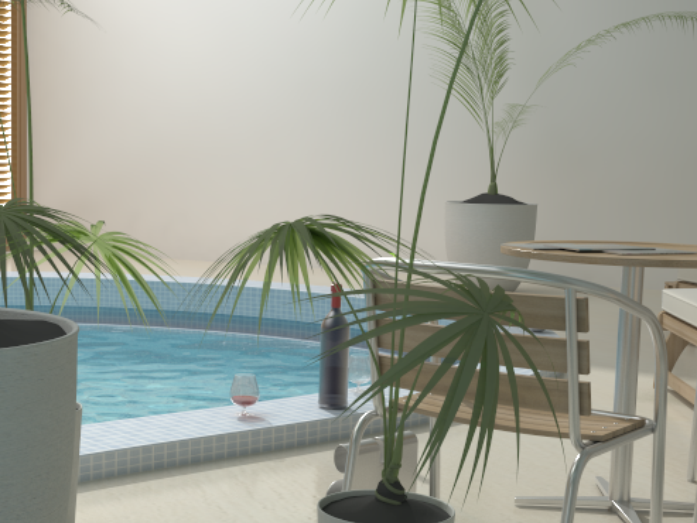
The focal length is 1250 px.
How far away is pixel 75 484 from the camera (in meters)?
3.02

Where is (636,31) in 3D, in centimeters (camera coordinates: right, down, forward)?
(214, -171, 974)

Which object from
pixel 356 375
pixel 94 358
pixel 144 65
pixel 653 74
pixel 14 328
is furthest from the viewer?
pixel 144 65

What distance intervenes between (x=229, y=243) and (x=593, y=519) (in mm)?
7964

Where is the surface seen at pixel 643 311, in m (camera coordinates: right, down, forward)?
(0.63, 0.11, 2.78)

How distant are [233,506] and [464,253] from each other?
19.3 feet

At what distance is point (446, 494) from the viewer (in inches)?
142

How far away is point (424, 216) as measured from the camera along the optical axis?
10.5 m

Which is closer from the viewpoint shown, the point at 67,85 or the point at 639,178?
the point at 639,178

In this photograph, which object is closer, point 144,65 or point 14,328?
point 14,328

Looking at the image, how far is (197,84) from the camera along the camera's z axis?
1117 centimetres

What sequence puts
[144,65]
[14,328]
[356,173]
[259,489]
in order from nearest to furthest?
1. [14,328]
2. [259,489]
3. [356,173]
4. [144,65]

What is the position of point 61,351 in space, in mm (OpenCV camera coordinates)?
(-473, 148, 2032)

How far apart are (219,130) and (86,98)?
4.74 feet

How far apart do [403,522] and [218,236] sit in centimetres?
912

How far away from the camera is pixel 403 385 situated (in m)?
2.92

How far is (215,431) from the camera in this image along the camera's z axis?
12.9ft

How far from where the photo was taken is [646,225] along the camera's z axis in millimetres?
9798

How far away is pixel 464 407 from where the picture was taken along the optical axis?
3047 millimetres

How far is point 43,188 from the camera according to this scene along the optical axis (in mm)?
11888

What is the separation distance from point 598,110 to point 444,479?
657 cm

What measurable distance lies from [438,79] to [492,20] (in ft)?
3.24

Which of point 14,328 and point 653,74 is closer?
point 14,328
